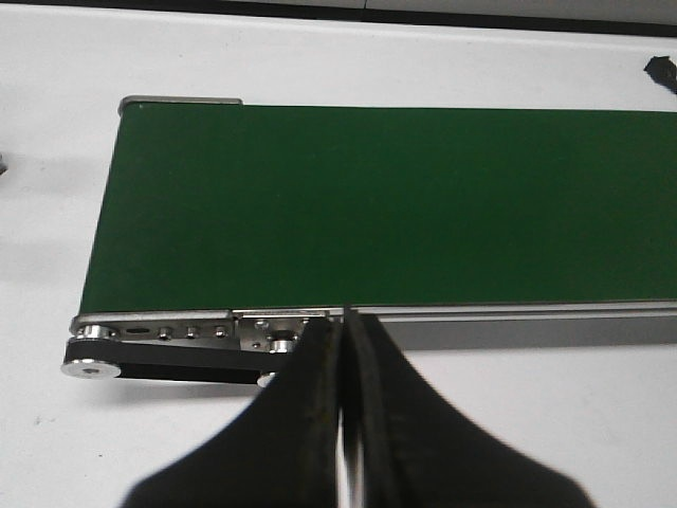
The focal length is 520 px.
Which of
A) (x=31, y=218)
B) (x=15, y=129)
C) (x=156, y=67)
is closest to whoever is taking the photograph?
(x=31, y=218)

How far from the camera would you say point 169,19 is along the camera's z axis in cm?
50.1

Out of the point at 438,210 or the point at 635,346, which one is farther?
the point at 635,346

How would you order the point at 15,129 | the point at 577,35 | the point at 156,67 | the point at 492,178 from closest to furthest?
1. the point at 492,178
2. the point at 15,129
3. the point at 156,67
4. the point at 577,35

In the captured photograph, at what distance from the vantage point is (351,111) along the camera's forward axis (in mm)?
360

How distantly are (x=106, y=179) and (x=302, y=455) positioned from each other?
14.95 inches

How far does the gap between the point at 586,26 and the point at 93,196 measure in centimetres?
51.1

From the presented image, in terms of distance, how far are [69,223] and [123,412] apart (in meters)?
0.145

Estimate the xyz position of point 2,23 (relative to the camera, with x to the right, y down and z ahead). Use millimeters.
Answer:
(-308, -189, 476)

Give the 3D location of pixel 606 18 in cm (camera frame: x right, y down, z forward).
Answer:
(28.2, -22.3, 55.2)

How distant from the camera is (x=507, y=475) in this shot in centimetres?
6.2

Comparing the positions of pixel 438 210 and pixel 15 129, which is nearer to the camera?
pixel 438 210

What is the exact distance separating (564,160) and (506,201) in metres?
0.060

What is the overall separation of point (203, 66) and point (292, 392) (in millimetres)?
441

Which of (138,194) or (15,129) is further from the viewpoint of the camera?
(15,129)

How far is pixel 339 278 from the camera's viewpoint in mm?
294

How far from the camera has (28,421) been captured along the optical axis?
30.2 cm

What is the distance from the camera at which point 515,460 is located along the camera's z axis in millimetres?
65

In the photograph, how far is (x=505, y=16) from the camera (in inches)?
21.49

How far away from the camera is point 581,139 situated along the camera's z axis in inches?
14.51

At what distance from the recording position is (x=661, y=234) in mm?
330

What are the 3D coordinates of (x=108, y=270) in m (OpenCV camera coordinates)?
(-0.126, 0.022, 0.284)

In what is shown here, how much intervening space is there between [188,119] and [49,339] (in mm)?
165
